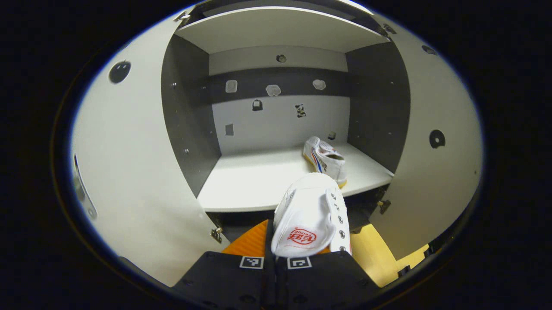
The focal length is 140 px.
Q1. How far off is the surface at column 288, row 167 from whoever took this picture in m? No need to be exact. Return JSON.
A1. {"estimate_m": 0.36}

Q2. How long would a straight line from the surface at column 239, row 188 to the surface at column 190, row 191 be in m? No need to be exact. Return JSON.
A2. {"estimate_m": 0.11}

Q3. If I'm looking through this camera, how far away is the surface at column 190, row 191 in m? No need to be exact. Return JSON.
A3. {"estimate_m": 0.20}

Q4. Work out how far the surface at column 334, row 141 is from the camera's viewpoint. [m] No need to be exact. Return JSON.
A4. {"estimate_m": 0.48}

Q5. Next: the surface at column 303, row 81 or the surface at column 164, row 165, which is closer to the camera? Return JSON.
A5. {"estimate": "surface at column 164, row 165"}

